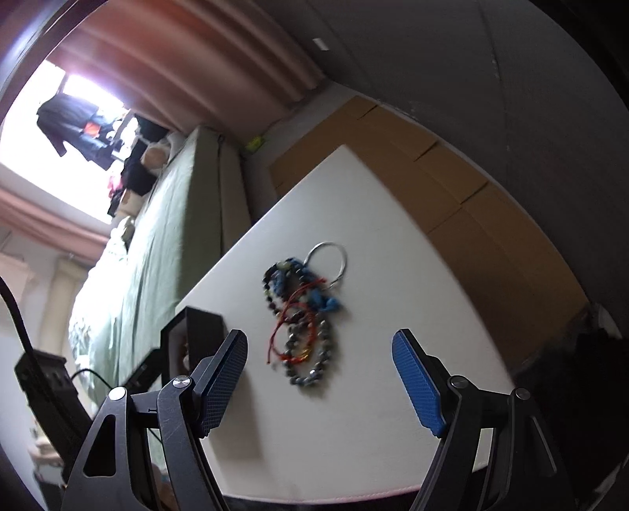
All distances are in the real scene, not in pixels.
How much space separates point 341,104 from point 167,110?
107.2 cm

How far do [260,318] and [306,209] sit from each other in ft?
0.464

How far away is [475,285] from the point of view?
509 mm

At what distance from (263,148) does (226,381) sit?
1637 millimetres

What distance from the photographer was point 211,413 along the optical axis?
0.069 m

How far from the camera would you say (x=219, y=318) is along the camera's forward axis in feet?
1.057

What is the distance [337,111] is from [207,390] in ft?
4.524

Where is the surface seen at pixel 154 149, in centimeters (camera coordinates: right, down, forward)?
(-116.9, -86.6, 127.8)

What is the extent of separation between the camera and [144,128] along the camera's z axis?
114.2 centimetres

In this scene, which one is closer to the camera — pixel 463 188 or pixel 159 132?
pixel 463 188

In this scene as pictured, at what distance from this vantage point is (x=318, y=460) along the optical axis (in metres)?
0.173

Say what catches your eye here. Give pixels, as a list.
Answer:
- window [33, 145]

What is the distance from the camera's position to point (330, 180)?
278mm

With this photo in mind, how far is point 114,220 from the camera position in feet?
4.968

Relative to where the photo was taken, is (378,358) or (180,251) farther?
(180,251)

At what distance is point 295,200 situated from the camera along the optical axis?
306 mm

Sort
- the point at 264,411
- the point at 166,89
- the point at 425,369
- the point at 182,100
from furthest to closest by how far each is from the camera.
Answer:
1. the point at 182,100
2. the point at 166,89
3. the point at 264,411
4. the point at 425,369

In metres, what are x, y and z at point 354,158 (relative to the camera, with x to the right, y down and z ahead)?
(0.043, -0.133, 0.264)
